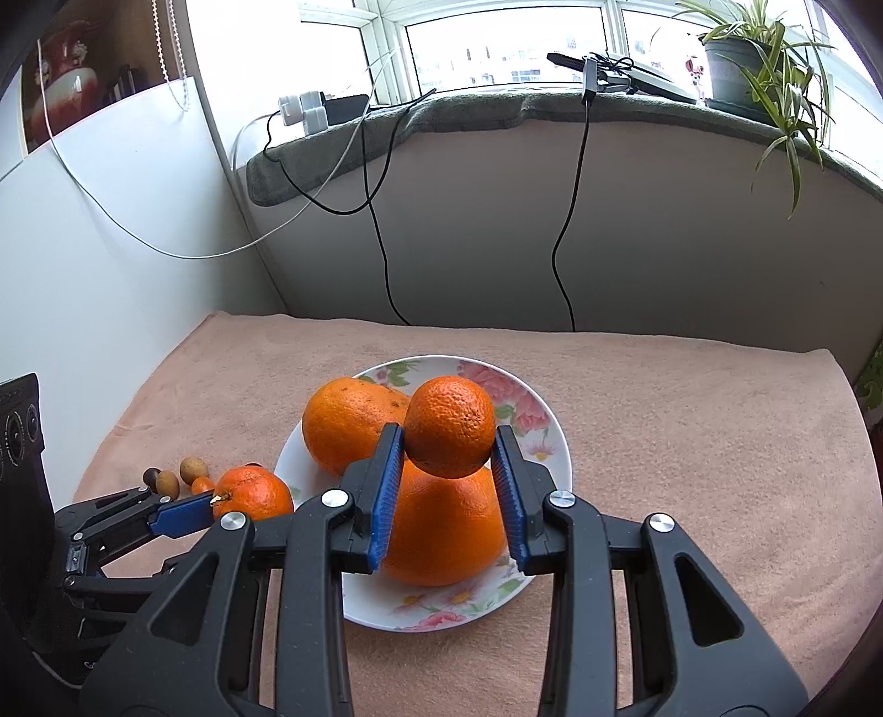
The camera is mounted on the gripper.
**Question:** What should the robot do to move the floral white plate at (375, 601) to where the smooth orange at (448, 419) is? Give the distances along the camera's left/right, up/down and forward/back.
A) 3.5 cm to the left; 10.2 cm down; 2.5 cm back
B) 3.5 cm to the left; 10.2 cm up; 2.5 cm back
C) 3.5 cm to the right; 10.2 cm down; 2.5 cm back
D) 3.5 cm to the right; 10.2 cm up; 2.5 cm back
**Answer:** D

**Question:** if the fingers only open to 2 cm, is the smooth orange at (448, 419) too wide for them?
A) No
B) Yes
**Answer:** B

